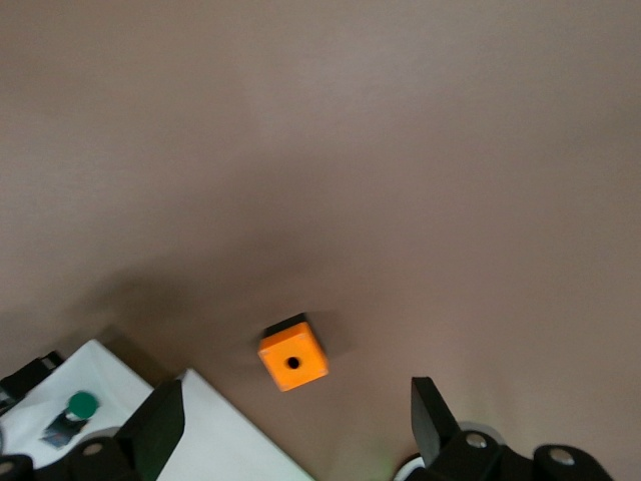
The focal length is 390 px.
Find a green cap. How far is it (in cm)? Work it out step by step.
Location: (83, 403)
Opposite edges: (70, 398), (96, 411)
Size in pixels = √((96 − 70)² + (411 − 398)²) = 29 px
True size ≈ 3.9 cm
Depth = focal length × true size ÷ size in pixels = 390 × 3.9 ÷ 29 = 52.4 cm
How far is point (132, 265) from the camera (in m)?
0.581
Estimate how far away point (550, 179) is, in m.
0.551
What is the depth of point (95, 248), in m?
0.572
